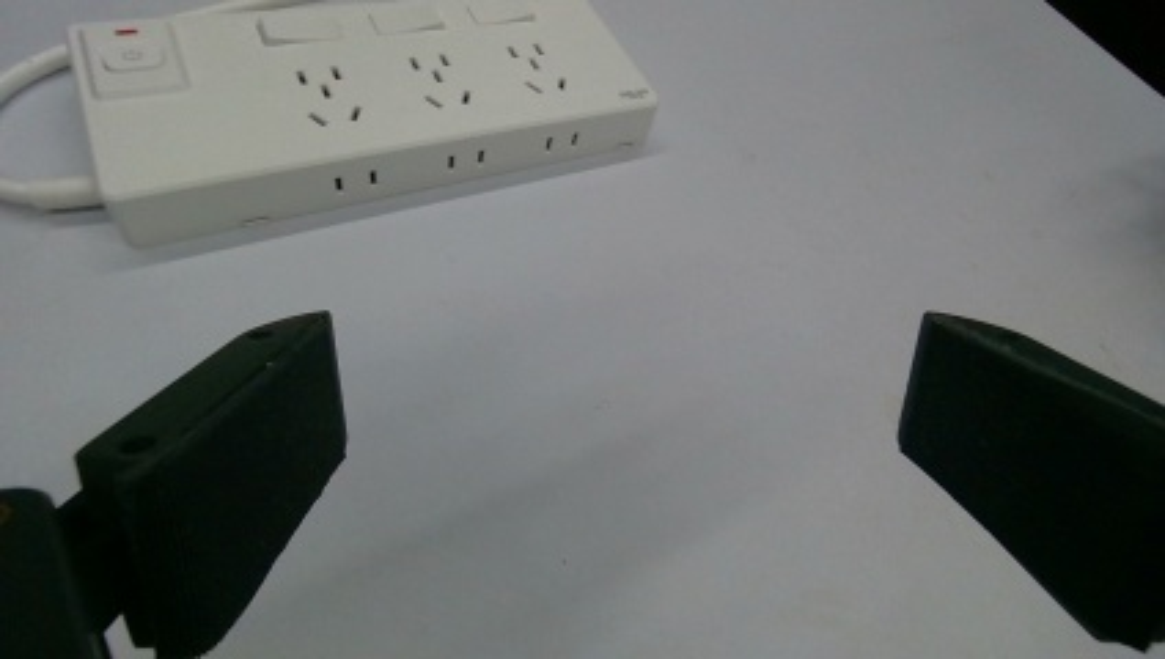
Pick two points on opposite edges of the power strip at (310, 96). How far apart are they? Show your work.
Actual span ≈ 20.7 cm
Edge pixels: (91, 140), (611, 36)
Span in the image = √((611 − 91)² + (140 − 36)²) = 530 px
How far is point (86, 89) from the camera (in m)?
0.200
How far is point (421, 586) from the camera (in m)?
0.170
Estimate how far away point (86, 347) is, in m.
0.182
